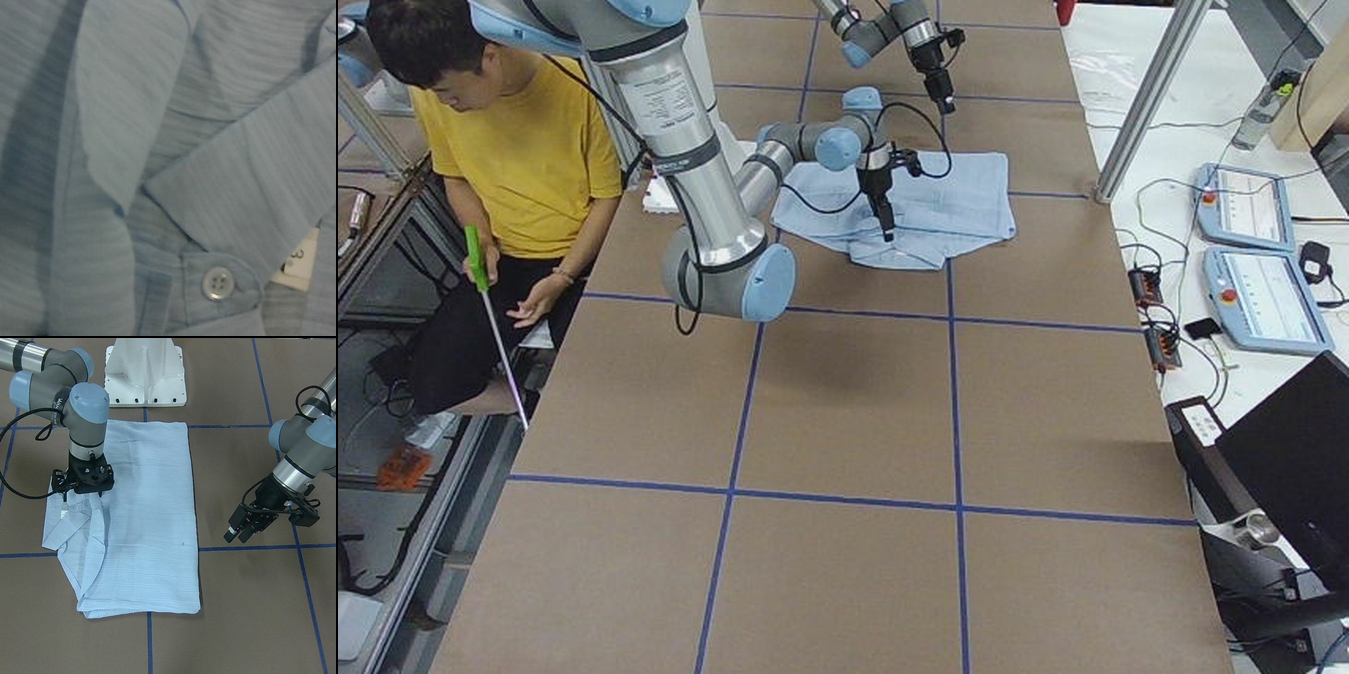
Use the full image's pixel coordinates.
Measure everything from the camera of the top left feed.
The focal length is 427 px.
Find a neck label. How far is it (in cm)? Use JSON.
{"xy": [295, 257], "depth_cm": 17.2}
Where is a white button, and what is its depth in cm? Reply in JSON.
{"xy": [219, 283], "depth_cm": 16.1}
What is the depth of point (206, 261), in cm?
16.1
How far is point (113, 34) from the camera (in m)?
0.153
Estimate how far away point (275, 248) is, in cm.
16.9
